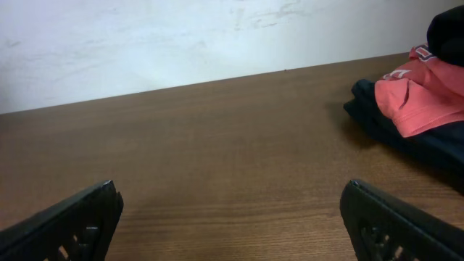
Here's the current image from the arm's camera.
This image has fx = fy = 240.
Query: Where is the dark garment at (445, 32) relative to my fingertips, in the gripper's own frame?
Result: Right: 24.3 cm, up: 6.1 cm, forward: 21.7 cm.
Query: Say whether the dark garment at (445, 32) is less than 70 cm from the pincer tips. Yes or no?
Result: Yes.
